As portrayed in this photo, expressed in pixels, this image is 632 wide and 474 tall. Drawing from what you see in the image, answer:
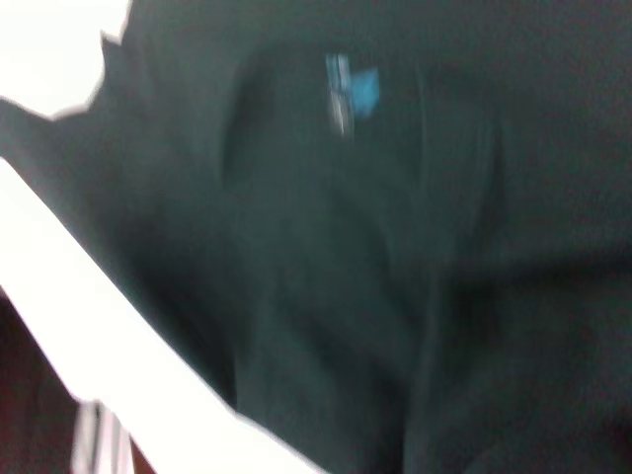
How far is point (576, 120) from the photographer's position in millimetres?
251

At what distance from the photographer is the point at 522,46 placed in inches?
10.75

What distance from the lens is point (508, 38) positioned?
0.28m

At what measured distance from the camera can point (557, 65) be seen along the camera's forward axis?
0.26m
